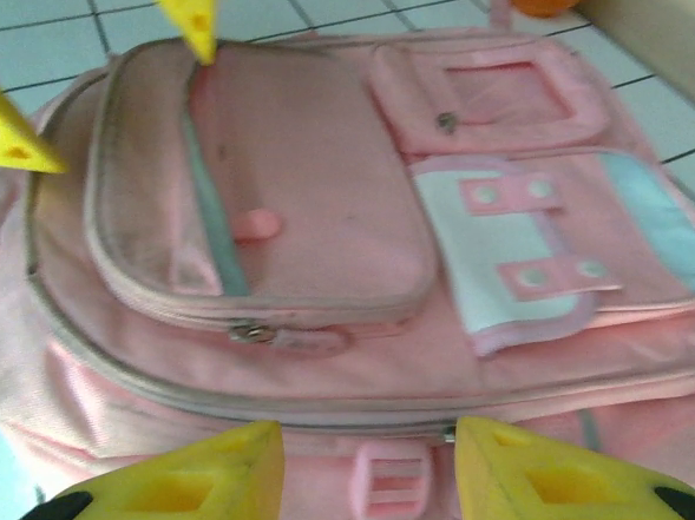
Operator: Which object has the greater depth, pixel (587, 97) or pixel (328, 118)?
Robot: pixel (587, 97)
Operator: How far does pixel (454, 56) lie from the point of view of this shot in inches?
Robot: 13.8 inches
Operator: Determine whether pixel (263, 6) or pixel (209, 103) is closer to the camera.
Robot: pixel (209, 103)
Operator: Which is the closer of the two, pixel (432, 509) or pixel (438, 280)?
Robot: pixel (432, 509)
Operator: Find the distance between pixel (587, 97) and pixel (438, 280). Report lengths in inches.
Robot: 8.0 inches
Operator: So how far is pixel (209, 103) from pixel (432, 509) in inches?
Robot: 8.8 inches
